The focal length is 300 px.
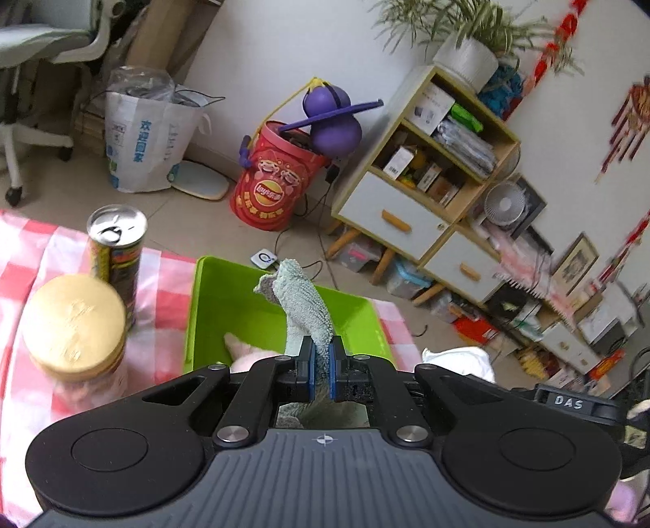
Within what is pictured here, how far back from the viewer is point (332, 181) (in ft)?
3.746

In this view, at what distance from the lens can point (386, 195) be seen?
3.158 feet

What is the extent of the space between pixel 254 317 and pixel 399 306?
0.931m

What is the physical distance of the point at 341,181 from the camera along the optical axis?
1087 mm

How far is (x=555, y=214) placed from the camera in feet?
3.957

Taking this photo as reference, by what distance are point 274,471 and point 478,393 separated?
62 mm

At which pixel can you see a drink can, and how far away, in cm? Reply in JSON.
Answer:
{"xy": [118, 248], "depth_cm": 19.6}

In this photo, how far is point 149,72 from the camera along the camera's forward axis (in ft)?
2.253

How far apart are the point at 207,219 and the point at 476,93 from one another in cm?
101.2

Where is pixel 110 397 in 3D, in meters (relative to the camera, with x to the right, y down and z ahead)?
(-0.171, 0.098, 0.185)

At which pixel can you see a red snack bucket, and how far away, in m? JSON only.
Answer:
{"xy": [272, 191], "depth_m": 1.004}

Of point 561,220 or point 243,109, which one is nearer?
point 243,109

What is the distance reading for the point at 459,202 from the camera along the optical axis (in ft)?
3.319

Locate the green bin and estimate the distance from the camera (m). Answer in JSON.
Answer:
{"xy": [228, 301], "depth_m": 0.371}

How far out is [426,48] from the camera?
2.710ft

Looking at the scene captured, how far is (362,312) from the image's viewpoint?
0.439 metres

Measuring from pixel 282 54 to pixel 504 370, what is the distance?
5.853 ft

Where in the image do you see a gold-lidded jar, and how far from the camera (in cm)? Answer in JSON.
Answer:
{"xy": [75, 325], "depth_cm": 15.1}

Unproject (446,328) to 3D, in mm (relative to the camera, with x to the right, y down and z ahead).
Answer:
(565, 248, 1313)

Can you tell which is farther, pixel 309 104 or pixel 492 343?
pixel 492 343

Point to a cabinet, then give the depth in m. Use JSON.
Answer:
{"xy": [427, 195], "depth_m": 1.055}

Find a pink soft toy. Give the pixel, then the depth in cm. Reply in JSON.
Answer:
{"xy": [248, 353], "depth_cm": 31.6}

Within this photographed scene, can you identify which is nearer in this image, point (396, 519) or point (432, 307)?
point (396, 519)
